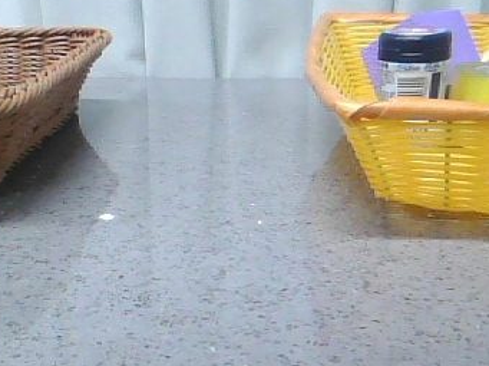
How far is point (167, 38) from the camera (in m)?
0.82
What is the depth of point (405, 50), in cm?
46.9
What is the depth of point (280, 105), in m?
0.86
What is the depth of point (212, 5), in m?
0.84
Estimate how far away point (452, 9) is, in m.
0.82
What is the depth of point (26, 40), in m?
0.66
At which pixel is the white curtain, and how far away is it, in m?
(164, 6), 0.800 m
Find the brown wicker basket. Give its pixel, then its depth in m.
(15, 82), 0.658 m
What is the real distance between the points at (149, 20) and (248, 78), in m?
0.13
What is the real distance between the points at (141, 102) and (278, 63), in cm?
17.2
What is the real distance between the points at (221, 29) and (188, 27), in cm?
4.8
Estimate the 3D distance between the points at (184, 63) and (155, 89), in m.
0.05
